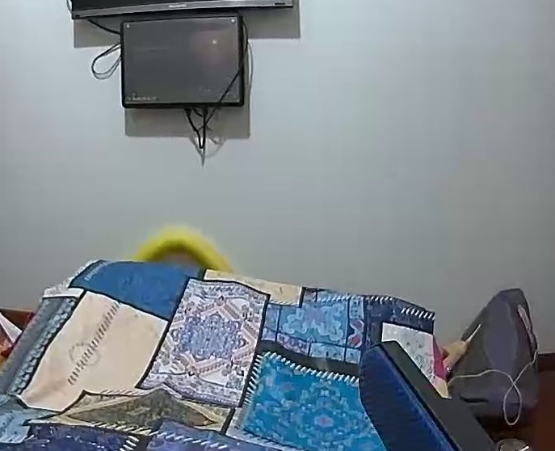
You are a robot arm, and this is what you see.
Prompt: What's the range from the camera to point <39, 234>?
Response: about 5.5 ft

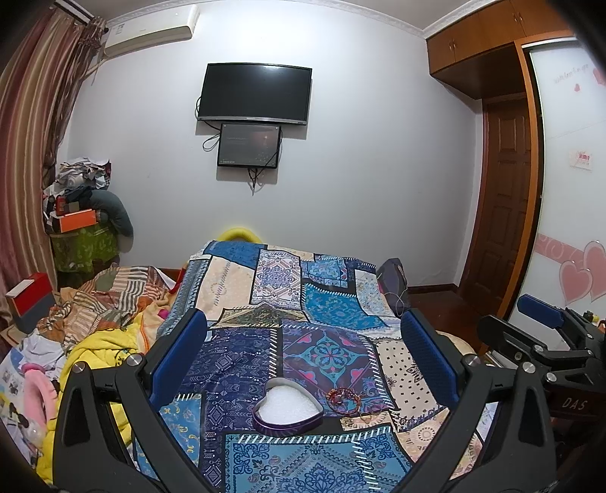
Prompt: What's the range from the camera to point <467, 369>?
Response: about 0.2 ft

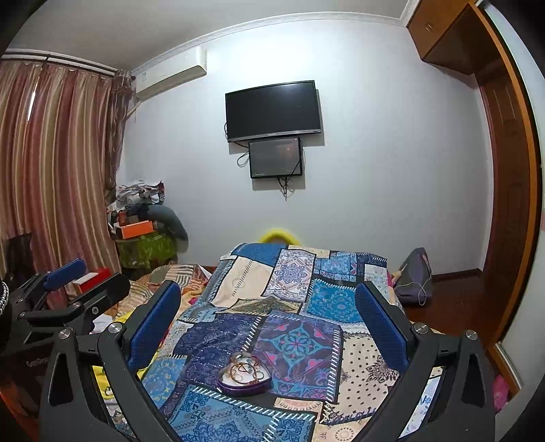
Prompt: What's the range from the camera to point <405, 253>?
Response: about 4.9 ft

